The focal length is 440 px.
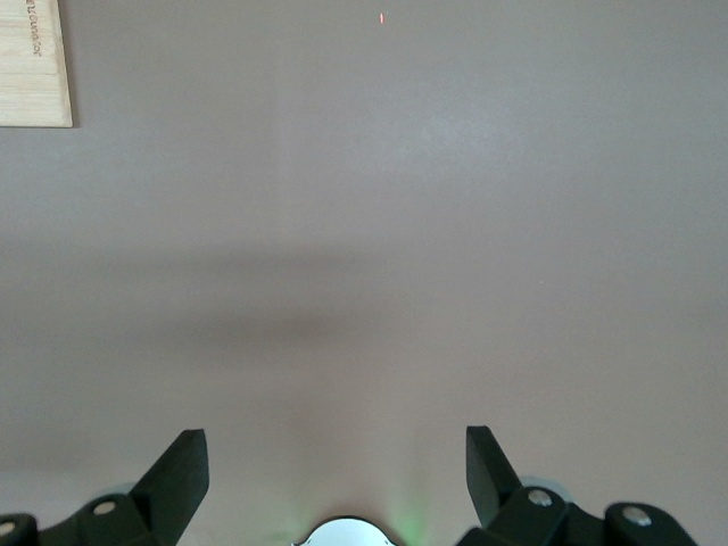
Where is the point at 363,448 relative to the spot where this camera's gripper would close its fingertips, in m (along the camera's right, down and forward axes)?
(0.006, 0.212, 0.521)

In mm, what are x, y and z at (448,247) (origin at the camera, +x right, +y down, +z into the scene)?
(115, -39, 619)

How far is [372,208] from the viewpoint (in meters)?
0.609

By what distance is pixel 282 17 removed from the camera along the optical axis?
22.08 inches

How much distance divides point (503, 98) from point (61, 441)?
2.740ft

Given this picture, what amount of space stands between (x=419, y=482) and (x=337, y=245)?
400 mm

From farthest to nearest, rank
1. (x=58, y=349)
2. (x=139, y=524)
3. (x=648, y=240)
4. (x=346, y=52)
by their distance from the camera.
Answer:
(x=58, y=349) → (x=648, y=240) → (x=346, y=52) → (x=139, y=524)

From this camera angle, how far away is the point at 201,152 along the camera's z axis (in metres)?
0.596

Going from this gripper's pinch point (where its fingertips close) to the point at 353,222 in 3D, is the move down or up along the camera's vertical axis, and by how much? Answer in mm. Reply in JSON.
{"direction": "up", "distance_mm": 133}

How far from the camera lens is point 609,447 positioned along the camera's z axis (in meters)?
0.679

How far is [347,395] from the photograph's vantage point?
66.7cm

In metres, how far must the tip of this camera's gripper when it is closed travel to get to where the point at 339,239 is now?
0.468

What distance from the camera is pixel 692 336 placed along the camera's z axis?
2.101 feet

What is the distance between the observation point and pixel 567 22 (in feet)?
1.829

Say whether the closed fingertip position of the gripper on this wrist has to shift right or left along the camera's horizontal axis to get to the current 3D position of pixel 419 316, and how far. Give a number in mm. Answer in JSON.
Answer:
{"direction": "right", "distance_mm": 87}

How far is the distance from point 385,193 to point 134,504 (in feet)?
1.737

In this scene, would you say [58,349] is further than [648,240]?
Yes

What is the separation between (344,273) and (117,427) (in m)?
0.434

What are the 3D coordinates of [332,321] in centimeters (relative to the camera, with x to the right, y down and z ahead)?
(-5.0, 6.8, 64.3)

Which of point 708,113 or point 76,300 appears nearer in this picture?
point 708,113

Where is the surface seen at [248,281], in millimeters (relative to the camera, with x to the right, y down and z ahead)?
(-170, 10, 632)

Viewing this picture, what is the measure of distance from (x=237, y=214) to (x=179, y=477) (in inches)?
20.56

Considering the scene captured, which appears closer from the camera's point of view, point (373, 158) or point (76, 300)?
point (373, 158)

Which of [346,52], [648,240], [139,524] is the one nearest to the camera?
[139,524]

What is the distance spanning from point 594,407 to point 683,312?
0.620ft

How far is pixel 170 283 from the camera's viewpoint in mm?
634

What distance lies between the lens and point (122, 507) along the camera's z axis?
0.104 m
